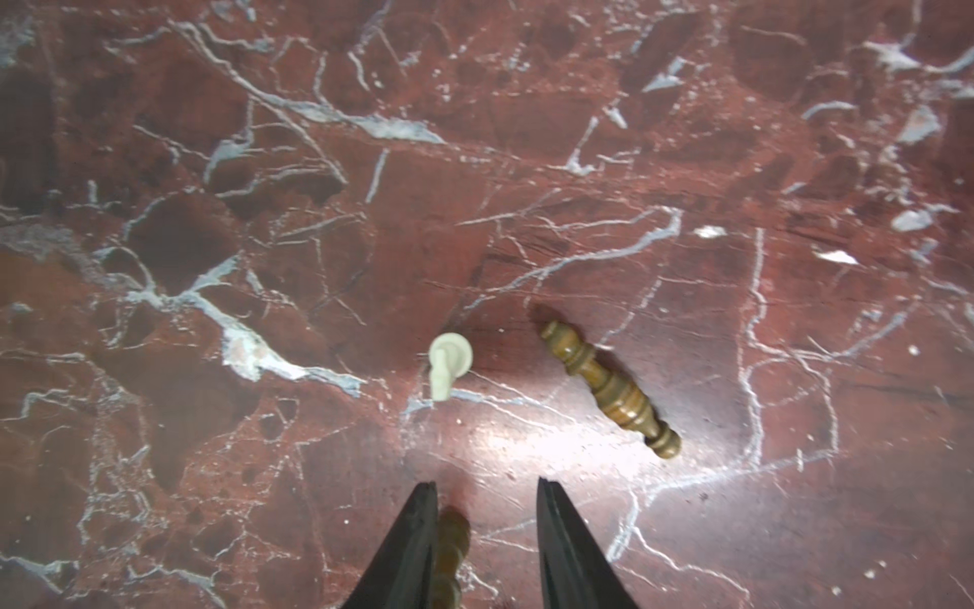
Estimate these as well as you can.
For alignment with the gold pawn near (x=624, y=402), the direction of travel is right.
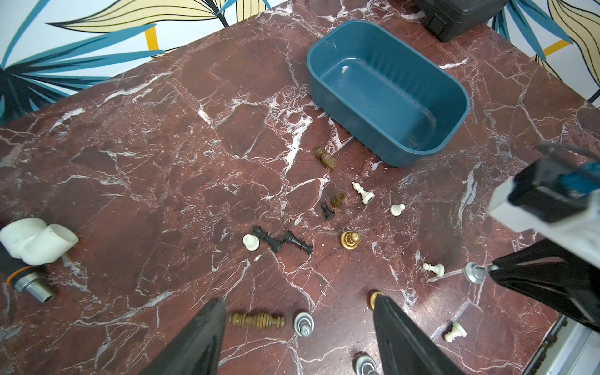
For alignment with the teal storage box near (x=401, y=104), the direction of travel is right.
